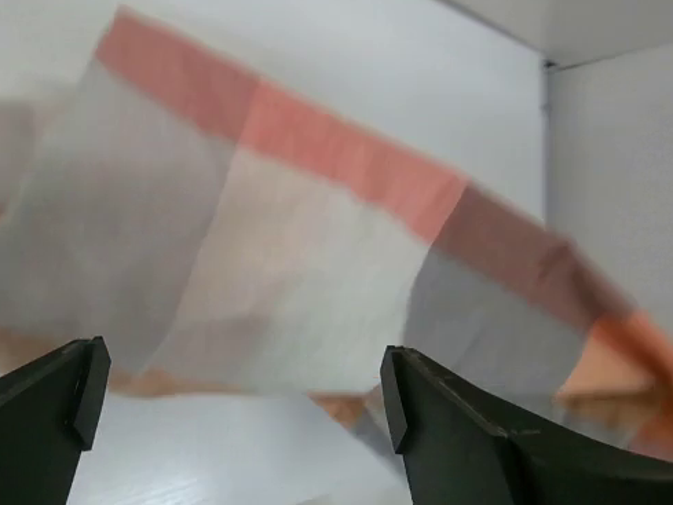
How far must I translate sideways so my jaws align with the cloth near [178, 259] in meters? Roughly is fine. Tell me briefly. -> For the cloth near [178, 259]: 0.03 metres to the left.
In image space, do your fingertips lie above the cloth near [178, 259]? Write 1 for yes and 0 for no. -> 0.
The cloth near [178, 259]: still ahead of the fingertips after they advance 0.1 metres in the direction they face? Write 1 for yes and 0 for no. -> 0
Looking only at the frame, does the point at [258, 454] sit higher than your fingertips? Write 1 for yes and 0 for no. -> 0.
